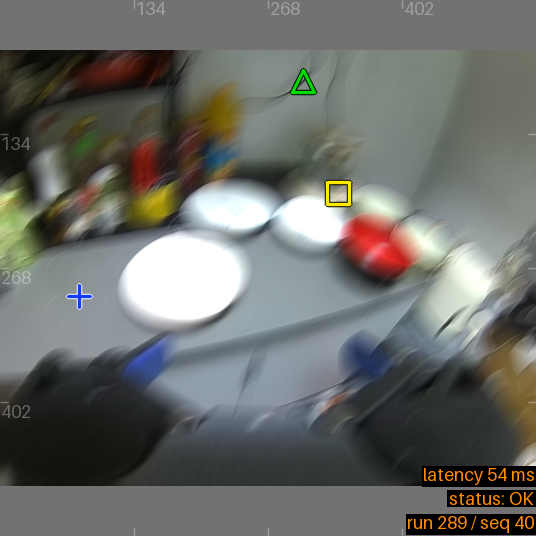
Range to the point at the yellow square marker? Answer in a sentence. Its depth is about 72.2 centimetres.
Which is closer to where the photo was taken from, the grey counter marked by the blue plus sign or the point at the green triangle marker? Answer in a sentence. Pretty sure it's the grey counter marked by the blue plus sign.
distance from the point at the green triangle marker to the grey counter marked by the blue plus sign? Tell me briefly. Around 73.3 centimetres, point to point.
